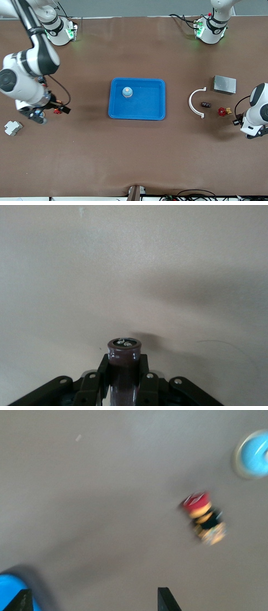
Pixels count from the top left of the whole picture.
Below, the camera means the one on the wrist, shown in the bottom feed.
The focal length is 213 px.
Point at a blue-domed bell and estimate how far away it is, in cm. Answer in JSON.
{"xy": [259, 453], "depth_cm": 29.2}
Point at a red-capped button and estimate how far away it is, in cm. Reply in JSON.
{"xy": [203, 516], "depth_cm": 32.2}
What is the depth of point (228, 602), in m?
0.379
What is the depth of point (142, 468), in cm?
33.7
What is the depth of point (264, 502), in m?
0.341
